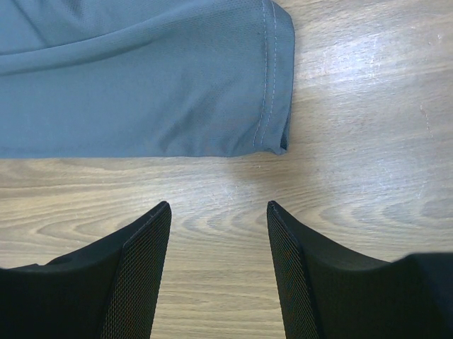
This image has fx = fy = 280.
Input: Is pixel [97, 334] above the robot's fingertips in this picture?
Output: no
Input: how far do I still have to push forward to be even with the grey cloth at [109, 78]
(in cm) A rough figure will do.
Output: approx. 11 centimetres
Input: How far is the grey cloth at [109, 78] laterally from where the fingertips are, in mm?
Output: left 84 millimetres
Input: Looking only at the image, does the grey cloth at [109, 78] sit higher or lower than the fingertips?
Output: higher
